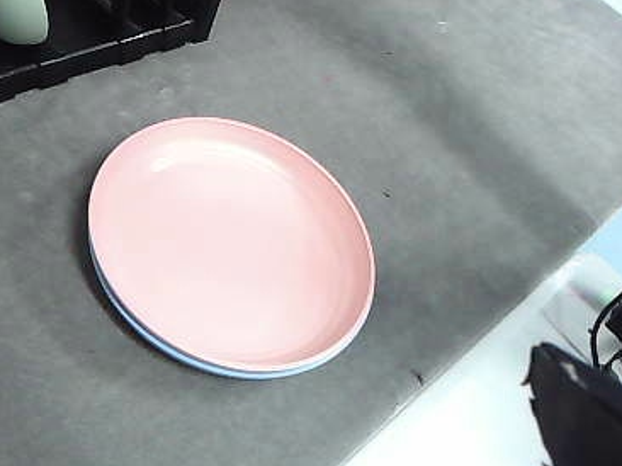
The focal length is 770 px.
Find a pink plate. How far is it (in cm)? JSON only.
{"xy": [228, 240], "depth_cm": 54.3}
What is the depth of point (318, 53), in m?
0.727
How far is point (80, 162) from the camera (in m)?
0.558
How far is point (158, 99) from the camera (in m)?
0.623
